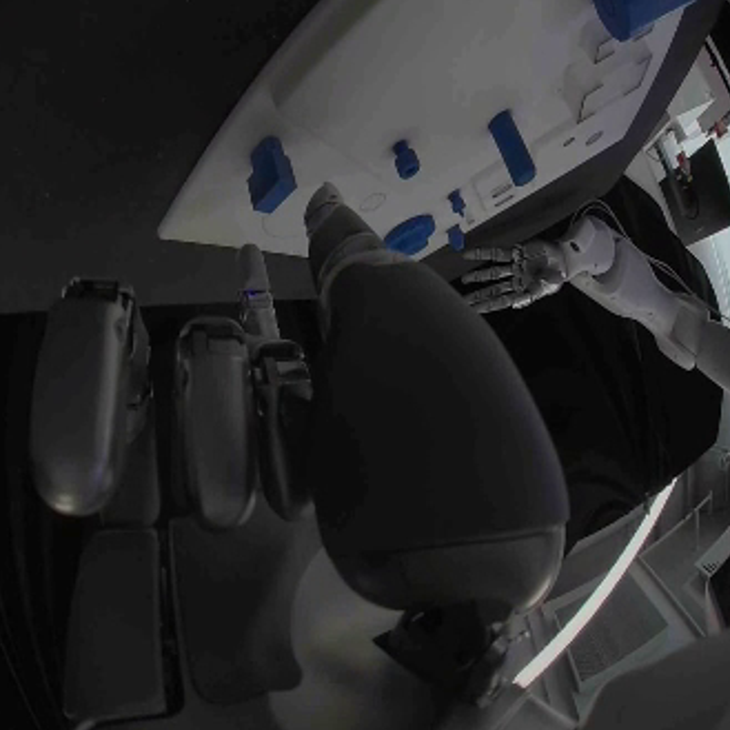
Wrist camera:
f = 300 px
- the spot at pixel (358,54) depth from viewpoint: 8 centimeters
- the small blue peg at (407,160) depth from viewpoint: 14 centimeters
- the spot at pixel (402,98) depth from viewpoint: 11 centimeters
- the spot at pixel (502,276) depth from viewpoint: 51 centimeters
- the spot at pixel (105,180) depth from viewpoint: 10 centimeters
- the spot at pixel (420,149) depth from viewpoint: 16 centimeters
